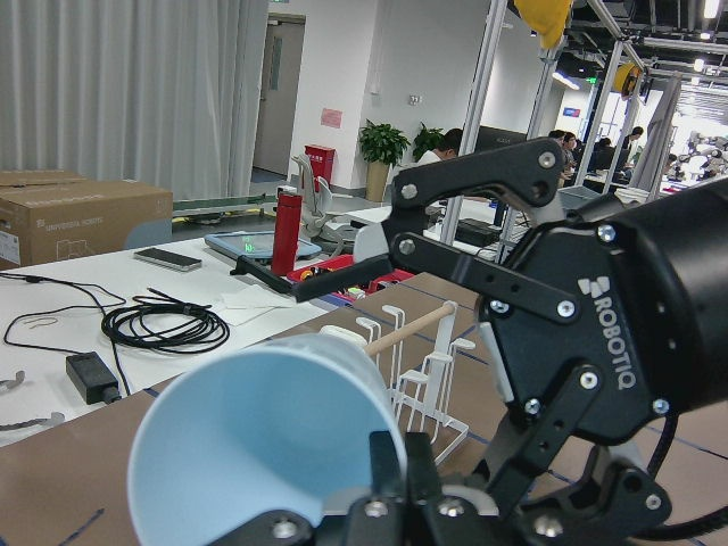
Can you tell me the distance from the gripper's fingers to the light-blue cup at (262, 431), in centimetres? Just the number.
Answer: 6.7
